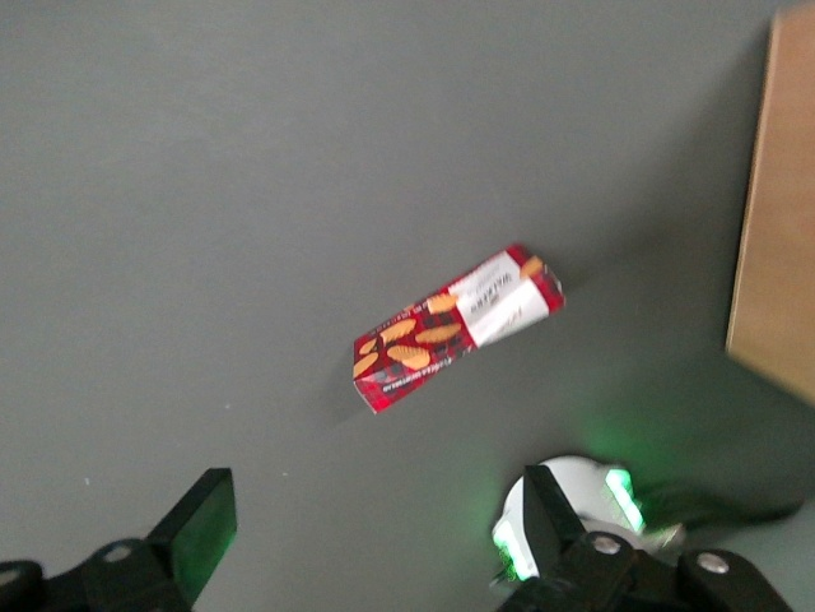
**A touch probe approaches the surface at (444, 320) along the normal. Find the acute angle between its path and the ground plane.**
9 degrees

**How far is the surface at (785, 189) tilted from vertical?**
1 degree

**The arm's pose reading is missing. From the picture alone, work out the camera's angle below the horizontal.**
71 degrees

